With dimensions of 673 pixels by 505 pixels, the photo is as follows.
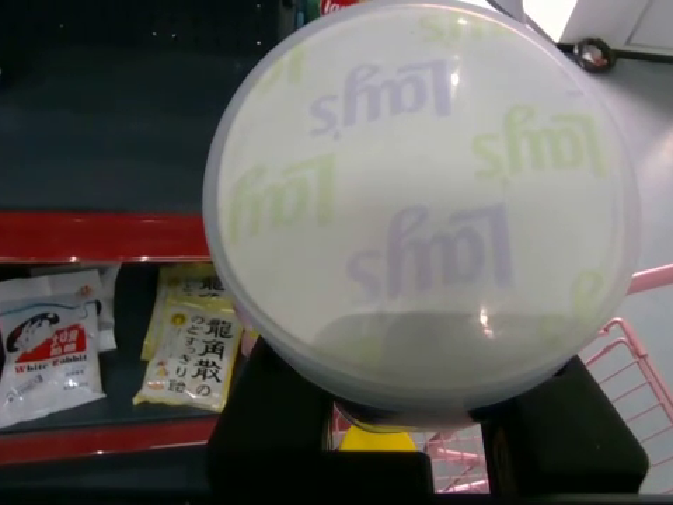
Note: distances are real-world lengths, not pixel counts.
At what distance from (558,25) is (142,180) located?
3.656 metres

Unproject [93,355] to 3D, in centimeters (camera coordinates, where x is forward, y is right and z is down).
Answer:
(69.0, -35.5, 15.1)

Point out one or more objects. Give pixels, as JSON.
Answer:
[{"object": "clear-lidded can", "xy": [421, 209]}]

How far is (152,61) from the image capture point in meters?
0.544

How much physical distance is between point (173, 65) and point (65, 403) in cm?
48.0

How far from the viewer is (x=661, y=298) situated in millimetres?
1670

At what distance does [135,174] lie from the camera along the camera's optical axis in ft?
1.303

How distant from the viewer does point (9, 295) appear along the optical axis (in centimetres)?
70.9

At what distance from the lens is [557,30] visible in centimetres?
322.6

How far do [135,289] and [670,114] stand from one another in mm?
3190

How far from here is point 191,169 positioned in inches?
16.16

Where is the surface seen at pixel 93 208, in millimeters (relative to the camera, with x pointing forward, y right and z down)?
(365, -188, -34)

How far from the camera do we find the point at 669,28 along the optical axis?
3413mm

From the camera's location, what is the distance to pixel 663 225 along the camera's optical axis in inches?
78.60

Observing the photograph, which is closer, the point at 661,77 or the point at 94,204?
the point at 94,204

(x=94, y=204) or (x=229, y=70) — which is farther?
(x=229, y=70)

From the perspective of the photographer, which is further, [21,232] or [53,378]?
[53,378]

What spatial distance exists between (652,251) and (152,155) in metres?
2.056
